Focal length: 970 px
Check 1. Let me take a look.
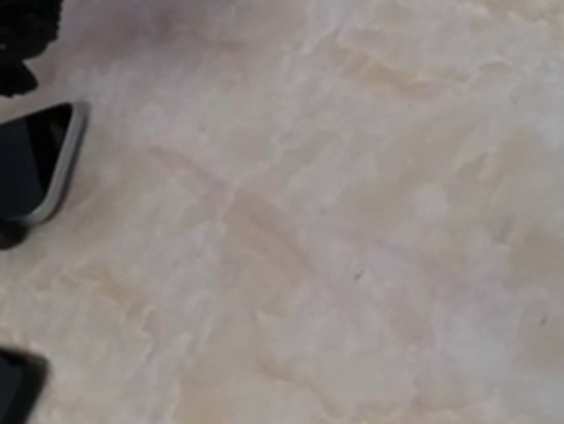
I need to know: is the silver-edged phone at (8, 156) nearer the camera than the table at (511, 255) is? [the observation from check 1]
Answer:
No.
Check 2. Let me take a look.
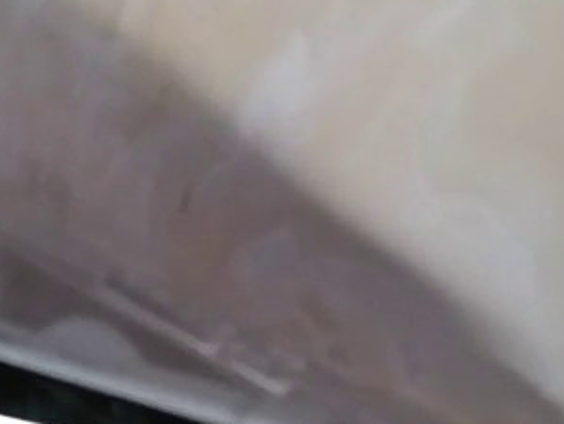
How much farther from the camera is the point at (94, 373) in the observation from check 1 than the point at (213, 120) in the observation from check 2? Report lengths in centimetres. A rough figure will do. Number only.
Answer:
26
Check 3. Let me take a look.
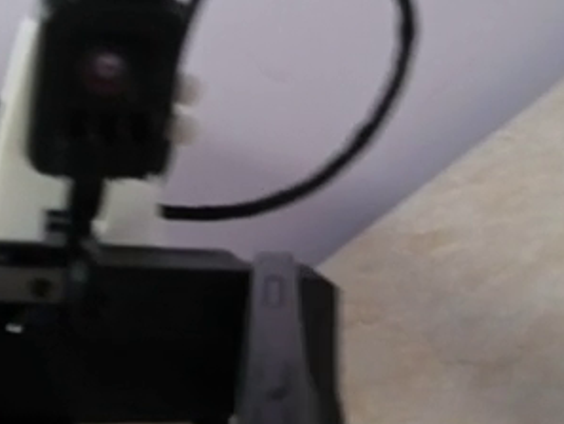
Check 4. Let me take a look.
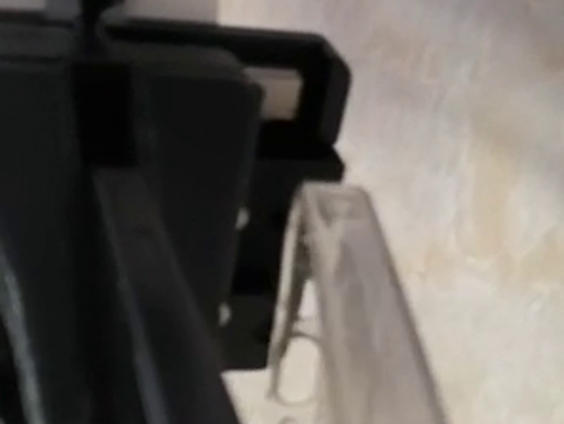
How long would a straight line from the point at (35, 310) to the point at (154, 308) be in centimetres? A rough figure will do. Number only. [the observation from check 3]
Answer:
3
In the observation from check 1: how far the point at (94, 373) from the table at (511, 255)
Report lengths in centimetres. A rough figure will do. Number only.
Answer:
18
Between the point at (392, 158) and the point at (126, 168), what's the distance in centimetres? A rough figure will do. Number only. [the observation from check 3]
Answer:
65
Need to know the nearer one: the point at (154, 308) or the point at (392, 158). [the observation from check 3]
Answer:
point at (154, 308)
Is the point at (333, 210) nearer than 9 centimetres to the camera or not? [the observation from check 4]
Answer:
No.
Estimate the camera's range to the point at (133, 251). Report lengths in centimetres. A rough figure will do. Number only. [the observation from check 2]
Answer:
15
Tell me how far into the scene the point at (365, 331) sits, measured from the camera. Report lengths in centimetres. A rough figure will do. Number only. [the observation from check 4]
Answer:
11
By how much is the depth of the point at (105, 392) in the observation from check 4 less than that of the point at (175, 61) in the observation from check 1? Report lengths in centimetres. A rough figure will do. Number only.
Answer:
36
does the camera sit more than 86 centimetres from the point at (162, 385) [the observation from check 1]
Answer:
No.
